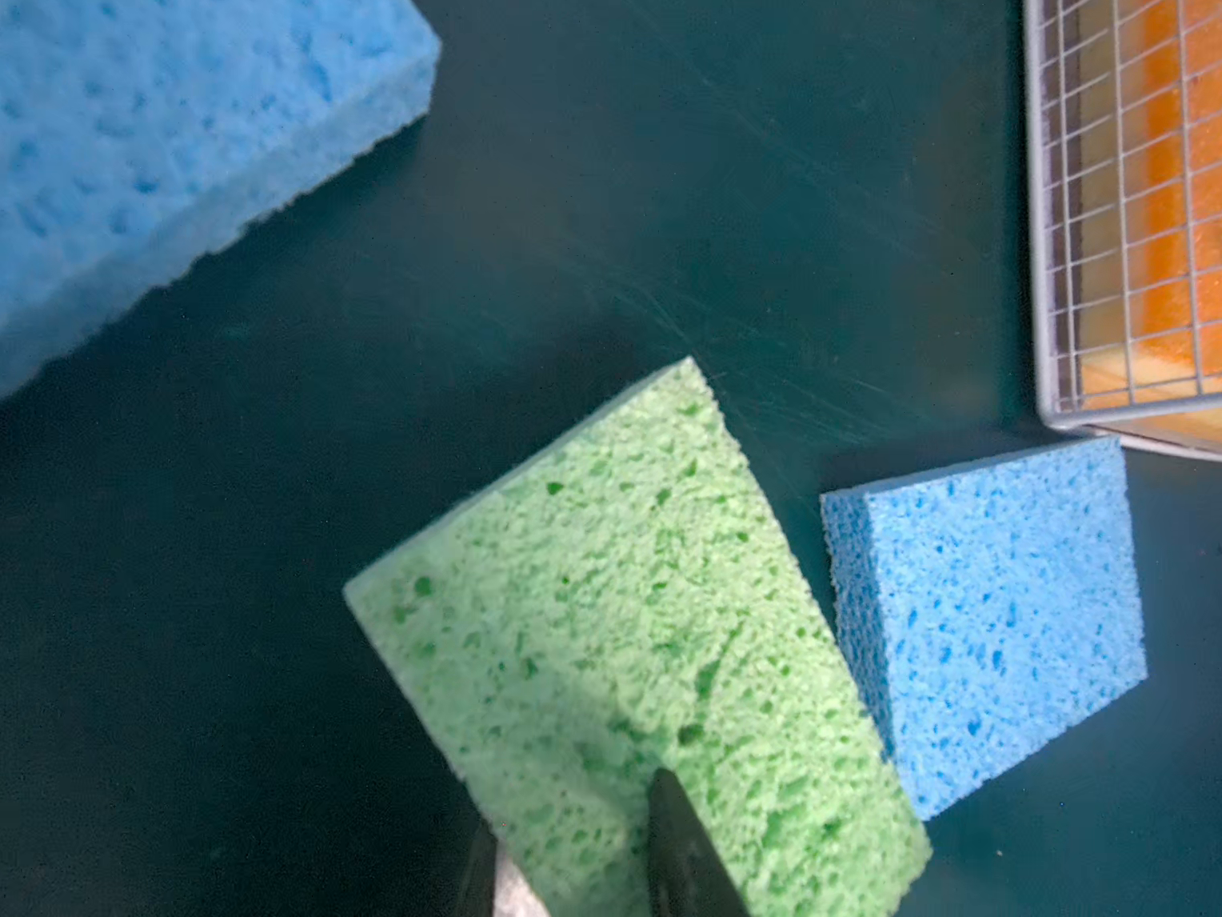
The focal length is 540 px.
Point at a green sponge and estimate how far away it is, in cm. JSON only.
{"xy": [596, 628], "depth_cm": 8.2}
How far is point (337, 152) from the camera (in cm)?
8.8
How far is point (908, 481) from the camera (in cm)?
13.0
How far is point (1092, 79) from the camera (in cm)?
16.1
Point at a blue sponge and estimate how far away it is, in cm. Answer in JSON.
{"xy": [985, 578], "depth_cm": 13.6}
